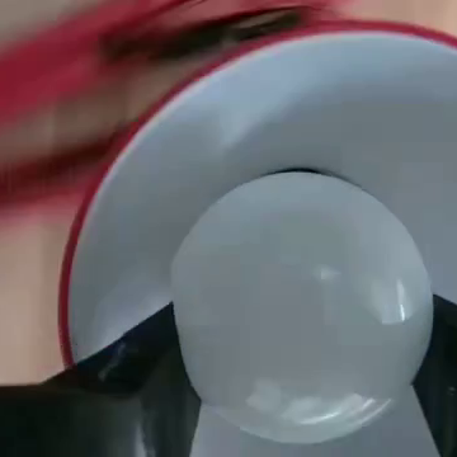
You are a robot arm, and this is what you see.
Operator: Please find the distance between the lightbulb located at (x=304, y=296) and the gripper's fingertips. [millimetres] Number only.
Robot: 32
